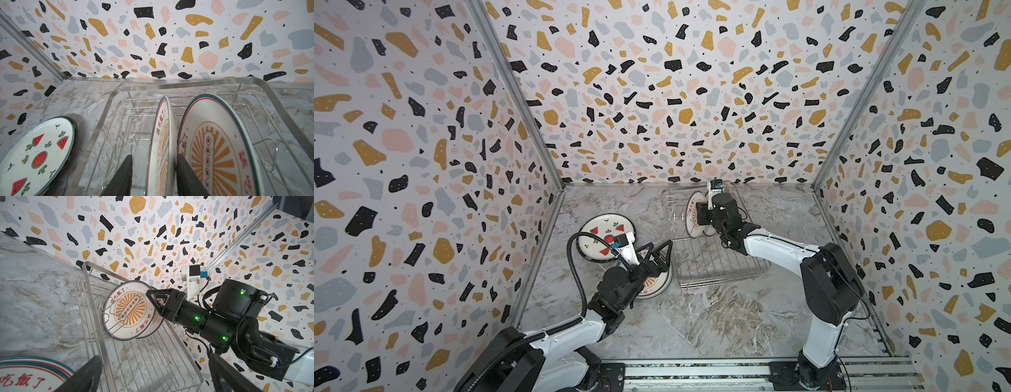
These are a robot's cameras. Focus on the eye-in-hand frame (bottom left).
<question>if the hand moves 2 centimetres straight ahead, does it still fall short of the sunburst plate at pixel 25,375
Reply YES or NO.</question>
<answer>YES</answer>
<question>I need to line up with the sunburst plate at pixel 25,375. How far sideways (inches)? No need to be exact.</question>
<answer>left by 7</answer>
